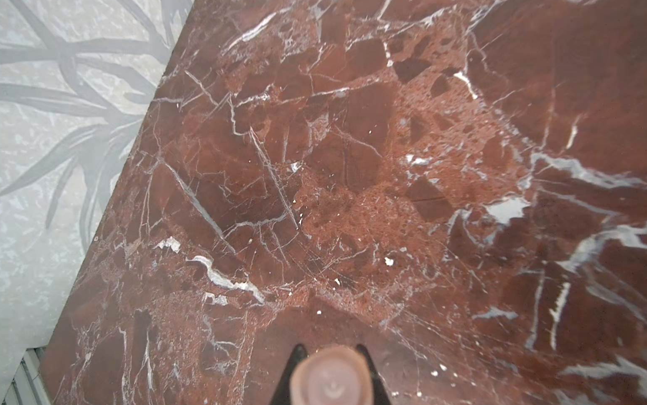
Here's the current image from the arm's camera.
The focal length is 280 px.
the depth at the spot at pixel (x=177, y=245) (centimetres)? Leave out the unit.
33
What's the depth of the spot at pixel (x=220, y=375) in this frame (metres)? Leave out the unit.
0.25
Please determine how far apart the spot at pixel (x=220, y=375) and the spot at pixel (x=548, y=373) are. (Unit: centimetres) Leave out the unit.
23
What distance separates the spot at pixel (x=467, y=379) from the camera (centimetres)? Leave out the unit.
16
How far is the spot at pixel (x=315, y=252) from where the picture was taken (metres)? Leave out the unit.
0.23
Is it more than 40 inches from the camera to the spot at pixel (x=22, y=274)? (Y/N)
N.
